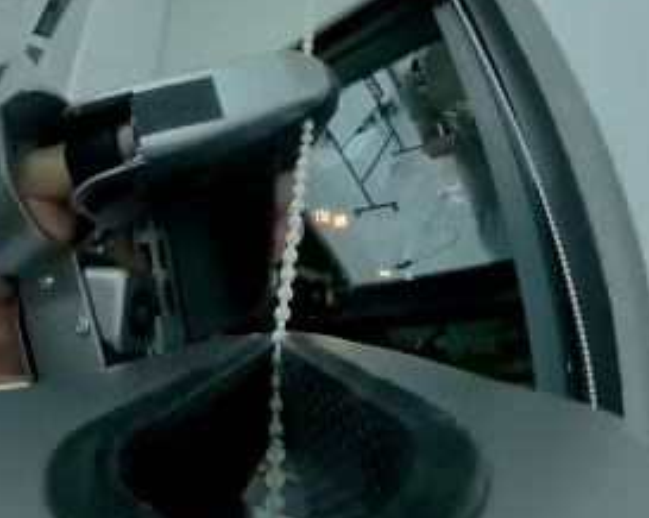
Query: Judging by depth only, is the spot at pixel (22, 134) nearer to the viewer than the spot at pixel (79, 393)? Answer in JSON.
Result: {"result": false}
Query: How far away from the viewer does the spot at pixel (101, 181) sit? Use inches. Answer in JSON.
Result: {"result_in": 4.6}
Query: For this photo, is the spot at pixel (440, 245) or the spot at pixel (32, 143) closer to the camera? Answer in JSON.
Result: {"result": "spot at pixel (32, 143)"}
